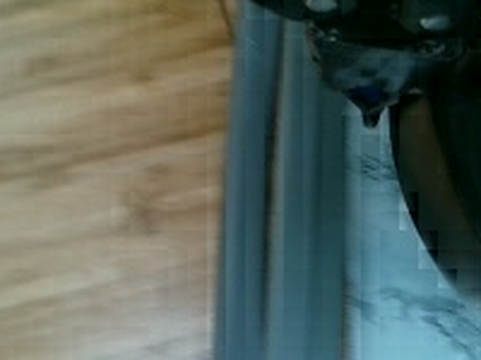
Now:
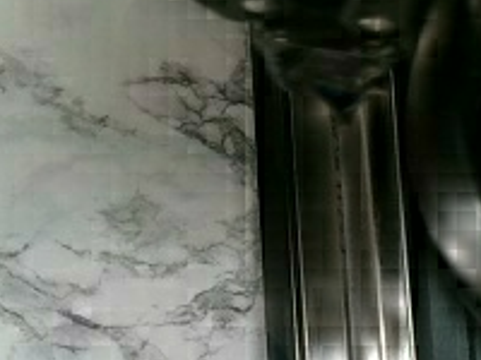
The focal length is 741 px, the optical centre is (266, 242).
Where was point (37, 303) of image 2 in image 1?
[477, 339]
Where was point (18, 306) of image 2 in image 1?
[465, 340]
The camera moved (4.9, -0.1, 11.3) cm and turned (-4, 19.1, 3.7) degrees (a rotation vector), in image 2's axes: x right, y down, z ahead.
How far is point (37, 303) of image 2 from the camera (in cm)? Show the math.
Same point in image 1: (477, 339)
Lens distortion: small
Without the rotation = (477, 339) rotated by (4, -19.1, -3.7) degrees = (228, 278)
Disparity in x = 228 − 37 = 191 px
Pixels from centre = 228 − 266 = -38 px
Depth = (focal length × move right − pixels from centre × move ahead) ÷ disparity = (741 × 4.9 − (-38) × 11.3) ÷ 191 = (3630.9 − (-429.4)) ÷ 191 = 4060.3 ÷ 191 = 21.3 cm
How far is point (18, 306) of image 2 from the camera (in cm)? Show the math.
Same point in image 1: (465, 340)
Lens distortion: small
Without the rotation = (465, 340) rotated by (4, -19.1, -3.7) degrees = (217, 280)
Disparity in x = 217 − 18 = 199 px
Pixels from centre = 217 − 266 = -49 px
Depth = (focal length × move right − pixels from centre × move ahead) ÷ disparity = (741 × 4.9 − (-49) × 11.3) ÷ 199 = (3630.9 − (-553.7)) ÷ 199 = 4184.6 ÷ 199 = 21.0 cm
